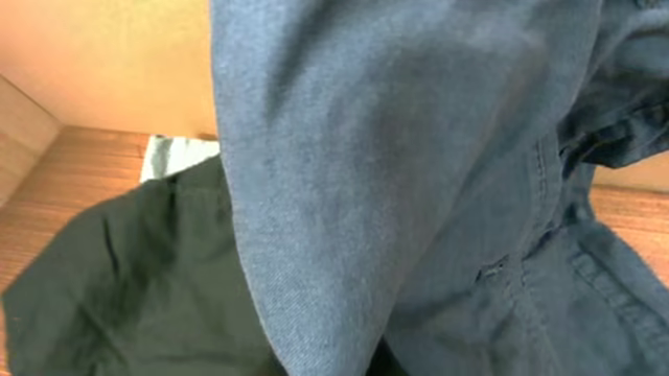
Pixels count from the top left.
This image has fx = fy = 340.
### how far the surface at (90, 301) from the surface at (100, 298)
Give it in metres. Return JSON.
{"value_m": 0.006}

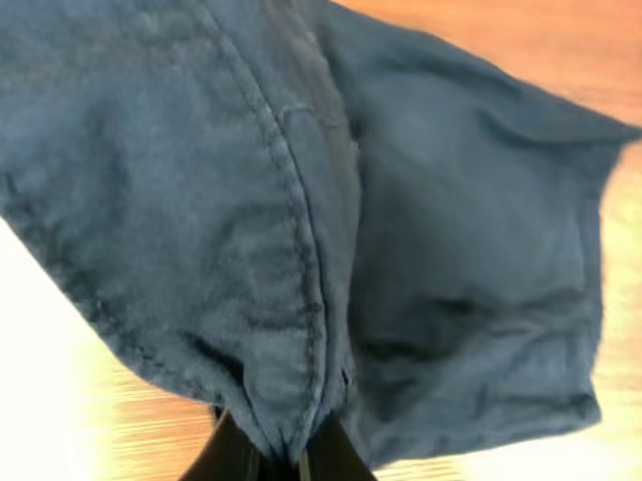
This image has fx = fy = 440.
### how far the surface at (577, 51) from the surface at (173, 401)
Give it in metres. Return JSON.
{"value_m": 0.412}

